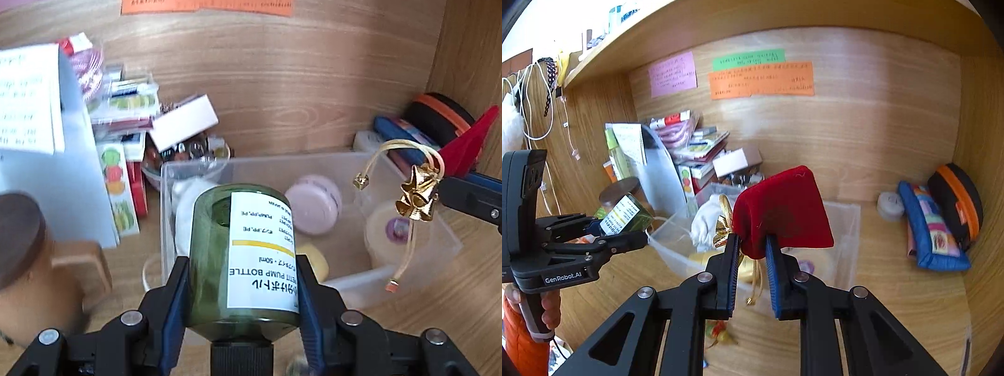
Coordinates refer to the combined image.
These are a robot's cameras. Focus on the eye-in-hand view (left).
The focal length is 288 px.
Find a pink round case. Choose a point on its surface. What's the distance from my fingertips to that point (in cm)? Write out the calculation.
Where the fingertips would meet: at (243, 266), depth ≈ 13.1 cm
Pink round case: at (314, 202), depth ≈ 28.0 cm
Forward = object depth - fingertip depth = 28.0 - 13.1 = 14.9 cm
Right of the fingertips ≈ 7.0 cm
Down from the fingertips ≈ -2.5 cm
Distance = √(forward² + right² + down²) = √(14.9² + 7.0² + (-2.5)²) = 16.7 cm
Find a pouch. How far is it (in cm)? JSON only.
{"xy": [470, 146], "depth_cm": 13.2}
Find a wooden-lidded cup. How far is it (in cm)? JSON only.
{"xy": [5, 262], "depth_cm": 11.9}
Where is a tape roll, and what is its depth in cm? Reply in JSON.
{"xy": [388, 235], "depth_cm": 23.1}
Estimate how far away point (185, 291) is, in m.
0.098
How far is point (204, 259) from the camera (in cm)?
9.5
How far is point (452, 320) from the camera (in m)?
0.226
